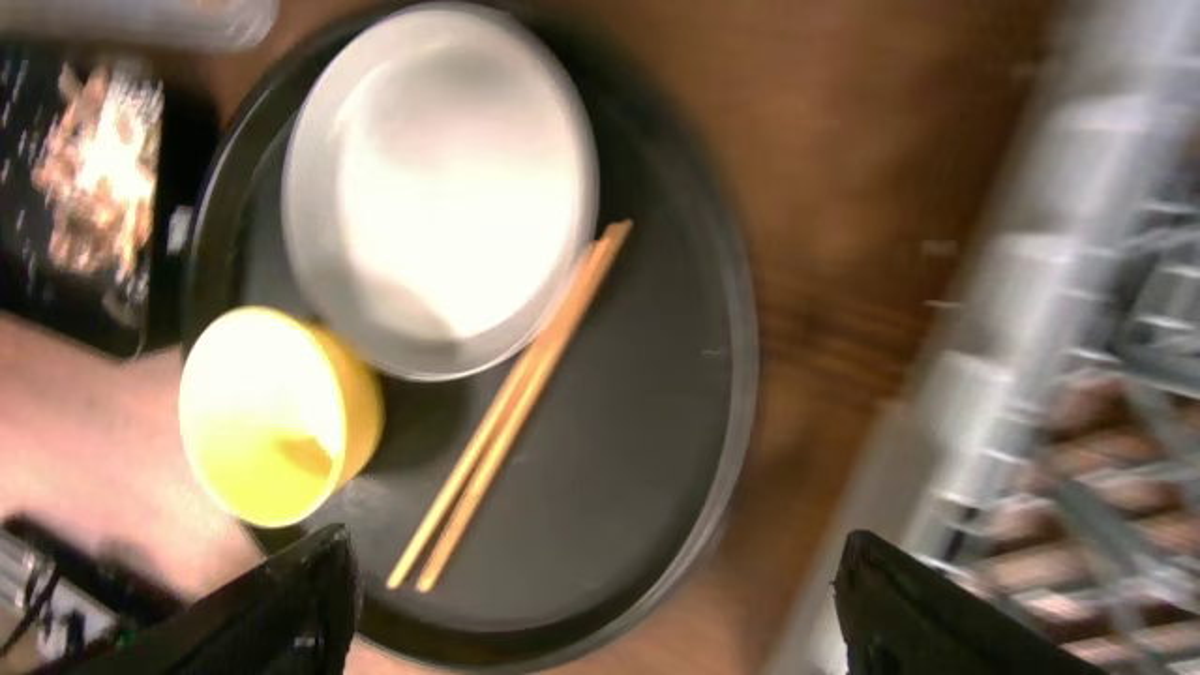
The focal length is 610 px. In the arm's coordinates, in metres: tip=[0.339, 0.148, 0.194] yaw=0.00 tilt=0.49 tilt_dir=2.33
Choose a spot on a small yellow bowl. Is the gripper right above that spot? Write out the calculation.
Small yellow bowl: pixel (282, 400)
Spot straight below the gripper: (744, 385)
Error right in the picture ≈ -0.291 m
Error up in the picture ≈ -0.030 m
Picture right, in the arm's axes = (cos(yaw), sin(yaw)) = (cos(0.00), sin(0.00)) = (1.000, 0.000)
Picture up, in the arm's axes = (-sin(yaw), cos(yaw)) = (0.000, 1.000)
Move = error right × picture right + error up × picture up = -0.291 × (1.000, 0.000) + (-0.030) × (0.000, 1.000) = (-0.291, -0.030) m
New position = tip + move = (0.339, 0.148) + (-0.291, -0.030) = (0.048, 0.118) m
Length of the move = √((-0.291)² + (-0.030)²) = 0.293 m
Lined up (within 0.02 m)? 0.293 ≥ 0.02, so no
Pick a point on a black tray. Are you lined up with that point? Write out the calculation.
Black tray: pixel (597, 522)
Spot straight below the gripper: (744, 385)
Error right in the picture ≈ -0.075 m
Error up in the picture ≈ -0.079 m
Picture right, in the arm's axes = (cos(yaw), sin(yaw)) = (cos(0.00), sin(0.00)) = (1.000, 0.000)
Picture up, in the arm's axes = (-sin(yaw), cos(yaw)) = (0.000, 1.000)
Move = error right × picture right + error up × picture up = -0.075 × (1.000, 0.000) + (-0.079) × (0.000, 1.000) = (-0.075, -0.079) m
New position = tip + move = (0.339, 0.148) + (-0.075, -0.079) = (0.264, 0.069) m
Length of the move = √((-0.075)² + (-0.079)²) = 0.109 m
Lined up (within 0.02 m)? 0.109 ≥ 0.02, so no
